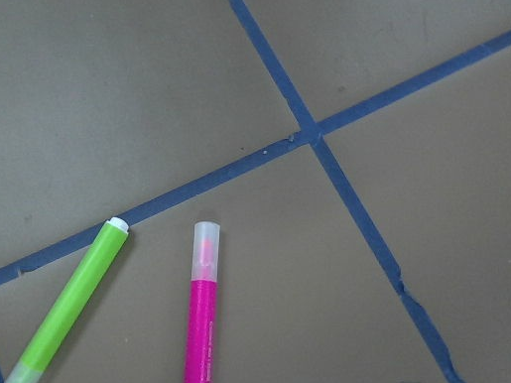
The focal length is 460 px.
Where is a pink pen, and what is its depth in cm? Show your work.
Location: (196, 378)
Edges: (187, 341), (212, 342)
Size in pixels = √((212 − 187)² + (342 − 341)²) = 25 px
Physical size ≈ 1.4 cm
Distance = focal length × physical size / size in pixels = 460 × 1.4 / 25 = 25.8 cm
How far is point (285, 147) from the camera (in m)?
0.30
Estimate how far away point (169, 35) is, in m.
0.32
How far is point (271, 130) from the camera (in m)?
0.30
